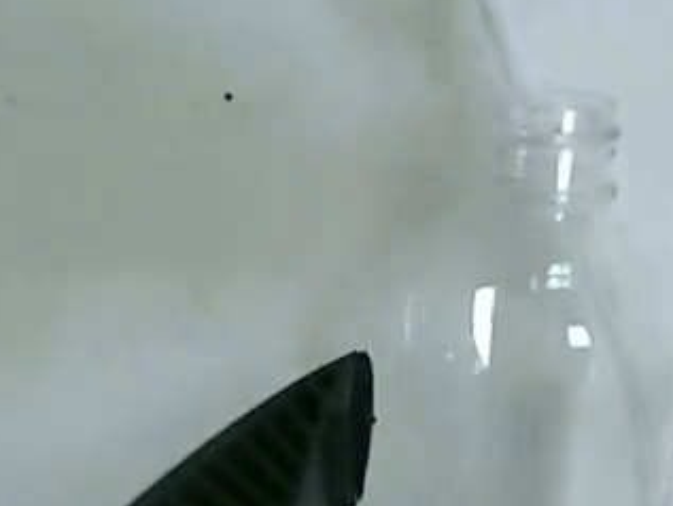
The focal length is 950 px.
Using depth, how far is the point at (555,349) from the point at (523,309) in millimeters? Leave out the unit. 9
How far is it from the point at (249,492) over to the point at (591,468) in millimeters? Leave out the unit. 74
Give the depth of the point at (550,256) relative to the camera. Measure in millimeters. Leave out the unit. 149
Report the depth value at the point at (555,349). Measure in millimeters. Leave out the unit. 153
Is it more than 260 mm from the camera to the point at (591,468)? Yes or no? No
